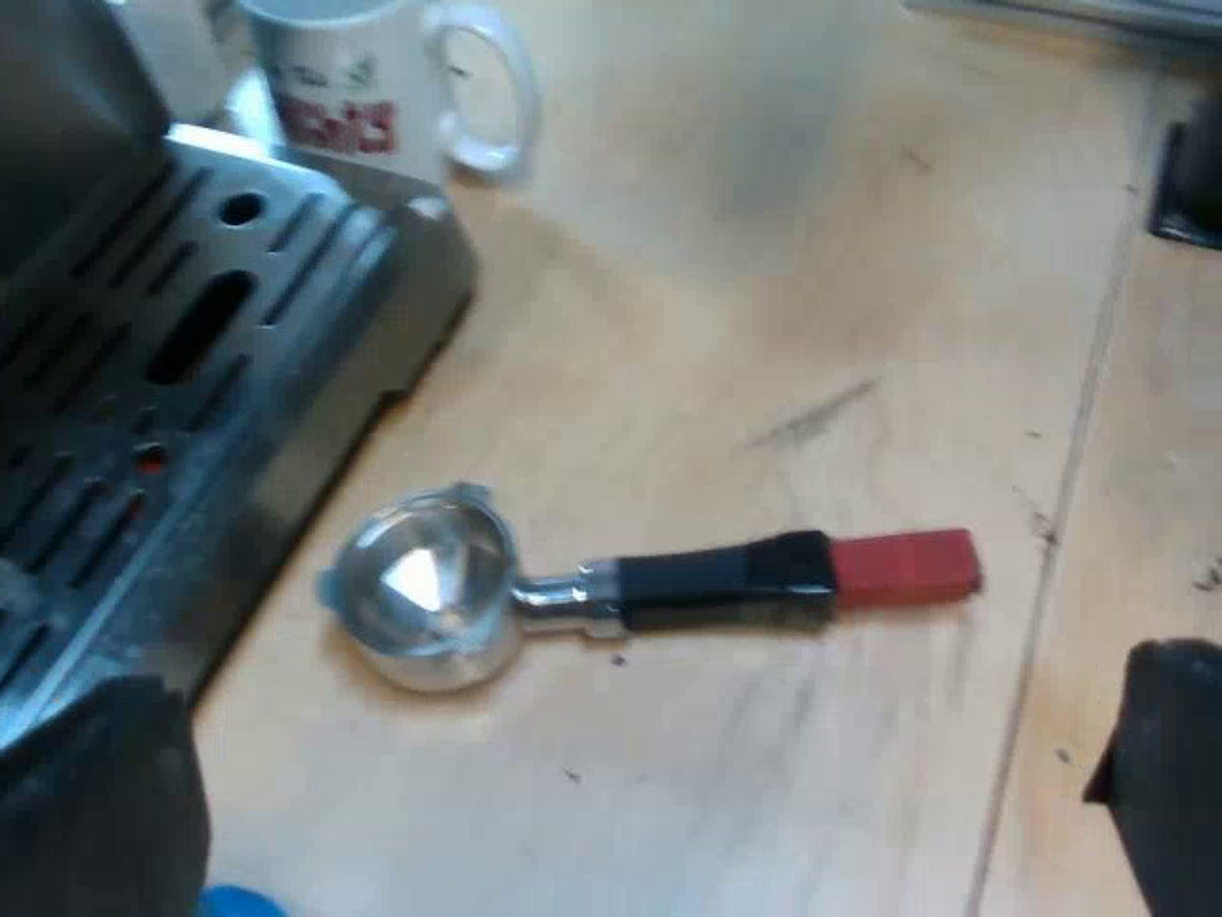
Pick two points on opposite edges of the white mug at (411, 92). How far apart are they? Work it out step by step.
True span ≈ 10.8 cm
Edge pixels: (272, 92), (537, 92)
Apparent span = 537 − 272 = 265 px
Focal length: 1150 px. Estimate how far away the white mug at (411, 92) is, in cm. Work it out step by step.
Depth = focal length × true span ÷ apparent span = 1150 × 10.8 ÷ 265 = 46.9 cm
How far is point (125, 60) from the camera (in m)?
0.44
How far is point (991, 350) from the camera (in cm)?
46.0
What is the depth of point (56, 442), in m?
0.37
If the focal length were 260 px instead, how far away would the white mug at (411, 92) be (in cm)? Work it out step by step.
Depth = focal length × true span ÷ apparent span = 260 × 10.8 ÷ 265 = 10.6 cm
